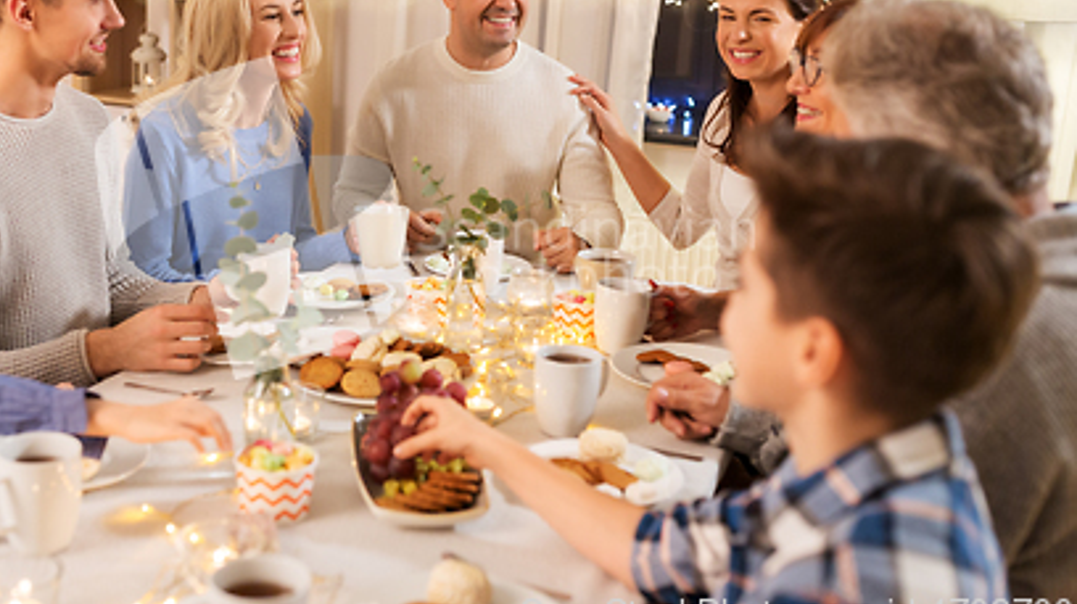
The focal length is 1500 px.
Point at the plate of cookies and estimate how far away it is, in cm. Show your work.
Location: (373, 362)
Endpoints: (299, 373), (471, 357)
Size in pixels = √((471 - 299)² + (373 - 357)²) = 173 px
Physical size ≈ 19.5 cm
Distance from the camera = focal length × physical size / size in pixels = 1500 × 19.5 / 173 = 169.1 cm
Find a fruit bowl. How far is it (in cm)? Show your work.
Location: (397, 515)
Endpoints: (355, 462), (476, 518)
Size in pixels = √((476 - 355)² + (518 - 462)²) = 133 px
Physical size ≈ 12.7 cm
Distance from the camera = focal length × physical size / size in pixels = 1500 × 12.7 / 133 = 143.2 cm
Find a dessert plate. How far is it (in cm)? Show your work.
Location: (658, 370)
Endpoints: (613, 365), (729, 352)
Size in pixels = √((729 - 613)² + (365 - 352)²) = 117 px
Physical size ≈ 14.2 cm
Distance from the camera = focal length × physical size / size in pixels = 1500 × 14.2 / 117 = 182.1 cm
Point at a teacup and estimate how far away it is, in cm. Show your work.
Location: (32, 491)
Endpoints: (25, 552), (46, 433)
Size in pixels = √((46 - 25)² + (552 - 433)²) = 121 px
Physical size ≈ 10.6 cm
Distance from the camera = focal length × physical size / size in pixels = 1500 × 10.6 / 121 = 131.4 cm
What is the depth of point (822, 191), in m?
1.118
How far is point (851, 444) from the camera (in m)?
1.145
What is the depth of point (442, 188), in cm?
275.5
